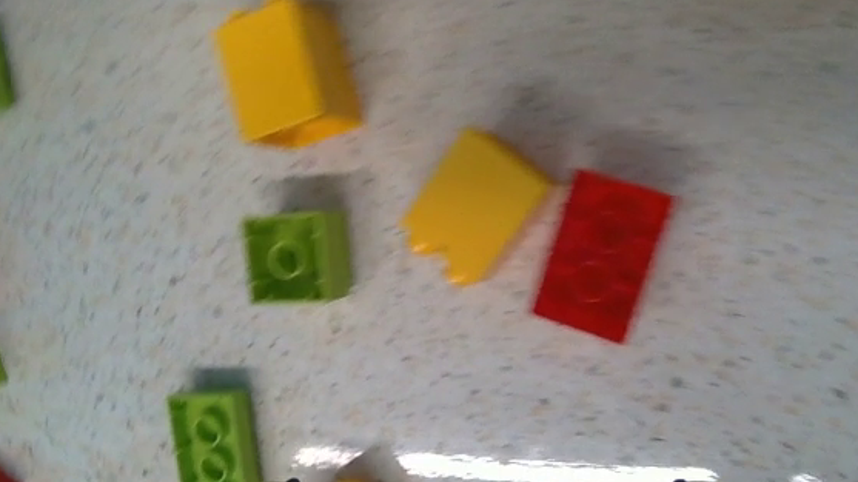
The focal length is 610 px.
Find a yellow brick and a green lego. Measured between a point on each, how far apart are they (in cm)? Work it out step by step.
Yellow brick: at (290, 80), depth ≈ 19.1 cm
Green lego: at (214, 436), depth ≈ 24.6 cm
Difference in the image plane ≈ 13.6 cm
Depth difference = 24.6 - 19.1 = 5.5 cm
Total distance = √(difference in the image plane² + depth difference²) = √(13.6² + 5.5²) = 14.7 cm
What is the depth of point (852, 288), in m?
0.188
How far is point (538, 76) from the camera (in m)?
0.203
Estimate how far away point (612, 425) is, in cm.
21.3
